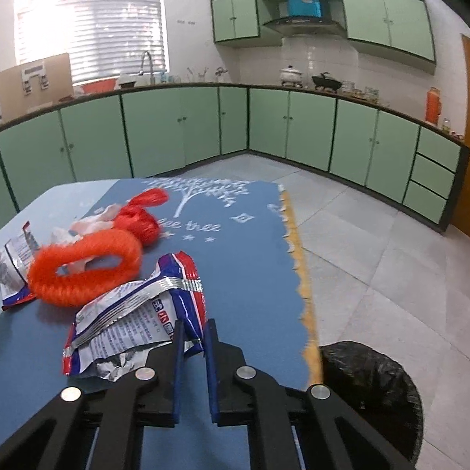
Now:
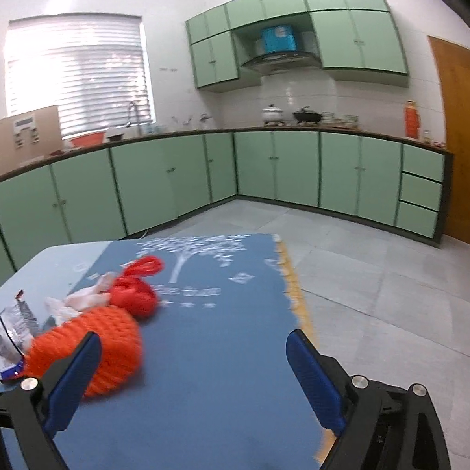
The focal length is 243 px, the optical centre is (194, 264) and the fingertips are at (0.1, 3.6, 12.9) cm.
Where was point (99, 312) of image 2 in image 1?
[104, 234]
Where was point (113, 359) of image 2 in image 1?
[114, 270]
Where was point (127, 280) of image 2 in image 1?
[132, 210]
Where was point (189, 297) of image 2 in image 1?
[191, 231]
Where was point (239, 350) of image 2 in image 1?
[234, 280]
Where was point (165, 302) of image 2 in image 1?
[168, 233]
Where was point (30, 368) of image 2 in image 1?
[32, 284]
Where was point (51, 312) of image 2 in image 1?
[56, 241]
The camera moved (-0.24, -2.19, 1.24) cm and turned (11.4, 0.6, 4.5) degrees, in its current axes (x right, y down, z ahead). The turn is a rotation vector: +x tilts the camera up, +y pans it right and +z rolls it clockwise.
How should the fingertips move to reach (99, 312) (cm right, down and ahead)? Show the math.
Same point in image 1: (104, 234)
Lens distortion: too large to triangulate
Estimated depth ≈ 21.7 cm
Right of the camera ≈ -9.0 cm
Down from the camera ≈ 4.6 cm
From the fingertips = (right, down, depth) - fingertips = (-9.0, 4.6, 21.7) - (0.1, 3.6, 12.9) = (-9.1, 1.0, 8.8) cm
Is that point where the fingertips would close? no
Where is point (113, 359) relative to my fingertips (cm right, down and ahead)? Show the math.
Same point in image 1: (114, 270)
Lens distortion: too large to triangulate
Estimated depth ≈ 18.3 cm
Right of the camera ≈ -6.6 cm
Down from the camera ≈ 7.8 cm
From the fingertips = (right, down, depth) - fingertips = (-6.6, 7.8, 18.3) - (0.1, 3.6, 12.9) = (-6.7, 4.2, 5.4) cm
Is that point where the fingertips would close? no
